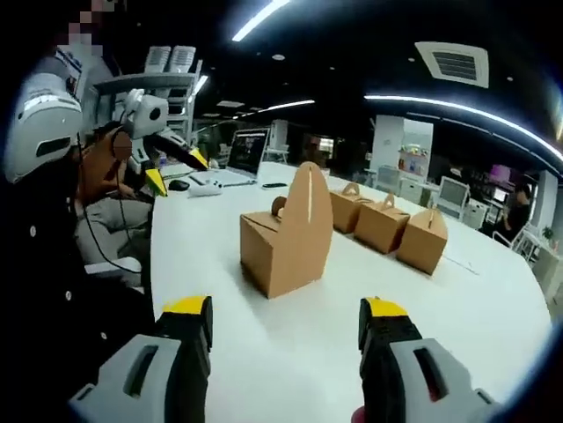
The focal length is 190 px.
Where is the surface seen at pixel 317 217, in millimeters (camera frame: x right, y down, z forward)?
(38, 5, 221)

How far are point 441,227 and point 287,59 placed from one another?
141.76 inches

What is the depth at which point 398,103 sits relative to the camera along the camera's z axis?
136.44 inches

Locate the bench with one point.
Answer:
(492,300)

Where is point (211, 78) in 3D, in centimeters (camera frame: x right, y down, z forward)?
(-180.5, -325.7, 336.9)

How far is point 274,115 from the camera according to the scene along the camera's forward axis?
211.14 inches

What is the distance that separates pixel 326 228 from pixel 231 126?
626.1 cm

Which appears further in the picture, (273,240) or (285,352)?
(273,240)

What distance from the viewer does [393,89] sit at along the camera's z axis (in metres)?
2.652

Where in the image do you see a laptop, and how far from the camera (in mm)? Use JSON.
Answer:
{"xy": [238, 160], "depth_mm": 967}

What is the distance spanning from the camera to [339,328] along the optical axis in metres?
0.185

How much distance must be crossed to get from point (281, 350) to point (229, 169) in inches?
40.44

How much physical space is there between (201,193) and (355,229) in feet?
1.637

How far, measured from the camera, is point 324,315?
0.206m

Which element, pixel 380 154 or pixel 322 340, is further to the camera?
pixel 380 154

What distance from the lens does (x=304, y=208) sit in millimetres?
206

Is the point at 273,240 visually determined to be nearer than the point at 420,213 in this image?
Yes

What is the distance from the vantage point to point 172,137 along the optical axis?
0.279 metres

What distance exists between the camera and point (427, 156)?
291.1 cm
